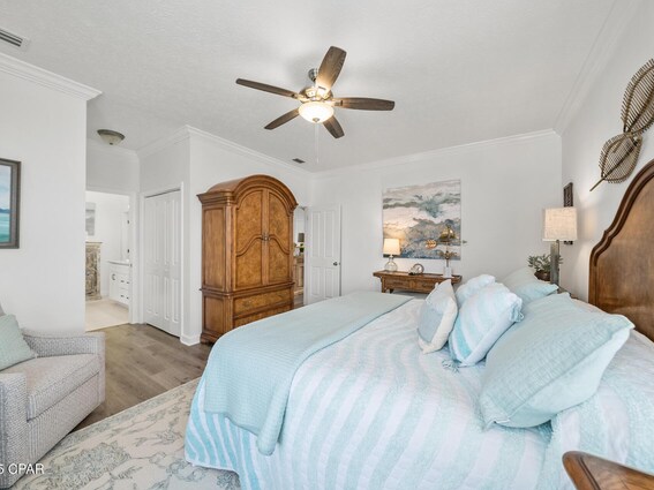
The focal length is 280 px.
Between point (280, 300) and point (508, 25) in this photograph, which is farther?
point (280, 300)

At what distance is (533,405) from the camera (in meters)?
0.85

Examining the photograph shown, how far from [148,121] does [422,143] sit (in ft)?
11.0

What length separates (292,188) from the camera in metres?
5.03

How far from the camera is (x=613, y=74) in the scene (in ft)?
5.91

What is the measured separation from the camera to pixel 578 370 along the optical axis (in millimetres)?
812

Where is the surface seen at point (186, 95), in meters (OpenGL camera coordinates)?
(-1.31, 1.40, -2.61)

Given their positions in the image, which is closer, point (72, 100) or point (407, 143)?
point (72, 100)

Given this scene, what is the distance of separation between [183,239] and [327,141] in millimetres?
2233

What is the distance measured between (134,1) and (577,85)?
3.29m

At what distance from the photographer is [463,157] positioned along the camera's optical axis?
3857 millimetres

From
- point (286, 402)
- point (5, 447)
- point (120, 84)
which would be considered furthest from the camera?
point (120, 84)

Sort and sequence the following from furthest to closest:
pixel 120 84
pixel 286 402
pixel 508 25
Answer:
1. pixel 120 84
2. pixel 508 25
3. pixel 286 402

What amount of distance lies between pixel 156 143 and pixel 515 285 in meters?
4.36

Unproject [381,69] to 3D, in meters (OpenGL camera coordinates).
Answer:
(0.42, 1.37, -2.16)

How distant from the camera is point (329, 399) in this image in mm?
1150

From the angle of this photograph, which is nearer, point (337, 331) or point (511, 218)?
point (337, 331)

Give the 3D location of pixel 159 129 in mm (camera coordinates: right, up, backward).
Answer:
(-2012, 1387, -3377)

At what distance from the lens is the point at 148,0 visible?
63.1 inches

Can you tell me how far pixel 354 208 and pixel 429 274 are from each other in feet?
5.60

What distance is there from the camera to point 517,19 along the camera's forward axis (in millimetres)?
1671

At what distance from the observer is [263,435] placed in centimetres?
119

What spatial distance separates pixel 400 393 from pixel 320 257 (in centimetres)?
418
